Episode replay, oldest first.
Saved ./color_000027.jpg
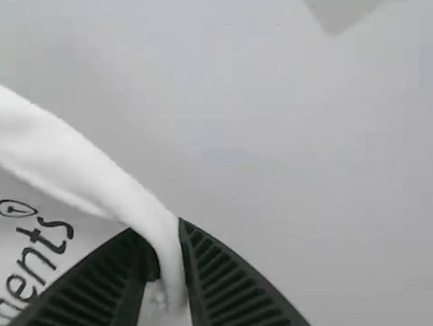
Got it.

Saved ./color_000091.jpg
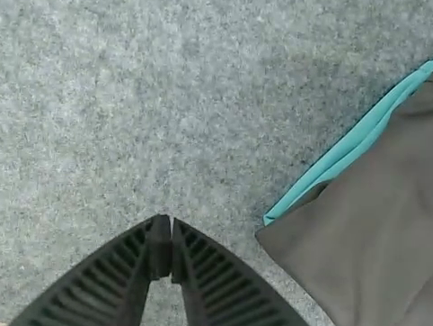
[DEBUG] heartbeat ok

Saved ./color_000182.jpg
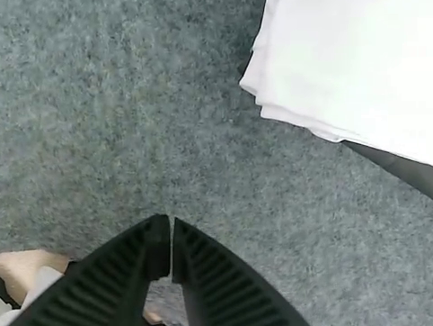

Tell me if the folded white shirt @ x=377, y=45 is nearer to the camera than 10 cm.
nope
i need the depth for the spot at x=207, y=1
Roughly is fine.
The camera is 22 cm from the spot at x=207, y=1.
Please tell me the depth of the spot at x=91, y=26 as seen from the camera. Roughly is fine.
Depth: 21 cm.
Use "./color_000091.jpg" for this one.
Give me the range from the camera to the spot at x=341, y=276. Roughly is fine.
Maybe 25 cm.
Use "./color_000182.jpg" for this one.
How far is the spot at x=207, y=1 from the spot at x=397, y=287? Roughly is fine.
roughly 22 cm
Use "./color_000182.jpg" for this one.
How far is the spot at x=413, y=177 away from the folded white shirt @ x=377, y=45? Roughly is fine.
Just about 9 cm.
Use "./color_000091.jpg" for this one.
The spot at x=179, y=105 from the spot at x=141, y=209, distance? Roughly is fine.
I get 7 cm.
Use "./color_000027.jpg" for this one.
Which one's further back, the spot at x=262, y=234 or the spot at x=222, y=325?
The spot at x=262, y=234 is the farther one.
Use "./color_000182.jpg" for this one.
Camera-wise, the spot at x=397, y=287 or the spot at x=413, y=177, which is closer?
I'd say the spot at x=413, y=177.
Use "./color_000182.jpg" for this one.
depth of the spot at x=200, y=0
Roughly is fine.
It's 21 cm away.
